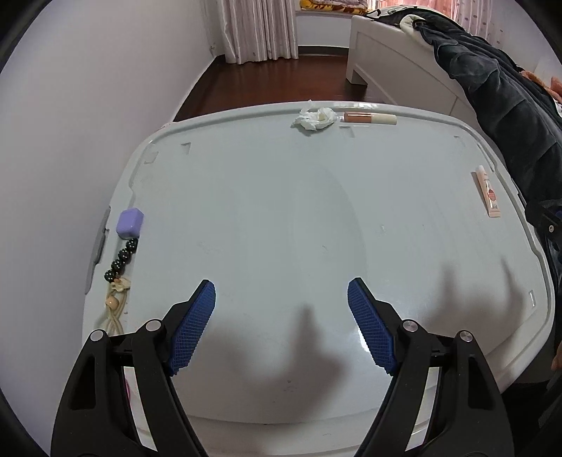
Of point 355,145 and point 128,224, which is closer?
point 128,224

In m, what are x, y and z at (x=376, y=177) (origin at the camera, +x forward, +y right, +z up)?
(0.222, 0.105, 0.057)

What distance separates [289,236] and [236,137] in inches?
6.34

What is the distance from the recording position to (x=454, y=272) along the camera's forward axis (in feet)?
0.536

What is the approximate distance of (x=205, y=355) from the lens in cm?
14.3

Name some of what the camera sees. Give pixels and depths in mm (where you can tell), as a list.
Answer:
- orange label [487,192]
- purple case [130,223]: 190 mm
- crumpled white tissue [314,118]: 253 mm
- orange-and-cream stick tube [370,118]: 264 mm
- pale grey lid [281,218]: 201 mm

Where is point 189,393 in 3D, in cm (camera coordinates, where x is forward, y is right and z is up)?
(12.5, -7.6, -13.4)

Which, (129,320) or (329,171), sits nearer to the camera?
(129,320)

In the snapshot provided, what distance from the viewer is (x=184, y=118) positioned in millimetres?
898

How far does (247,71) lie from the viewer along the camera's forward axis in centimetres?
127.4

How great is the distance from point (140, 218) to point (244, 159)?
5.47 inches

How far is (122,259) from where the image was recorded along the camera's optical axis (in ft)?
0.589

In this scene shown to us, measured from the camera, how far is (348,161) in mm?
235

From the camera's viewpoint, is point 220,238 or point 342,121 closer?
point 220,238

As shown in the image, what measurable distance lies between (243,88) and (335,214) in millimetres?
1280

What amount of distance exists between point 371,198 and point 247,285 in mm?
148

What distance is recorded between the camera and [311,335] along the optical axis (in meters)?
0.151

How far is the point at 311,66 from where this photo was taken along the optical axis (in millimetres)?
1268
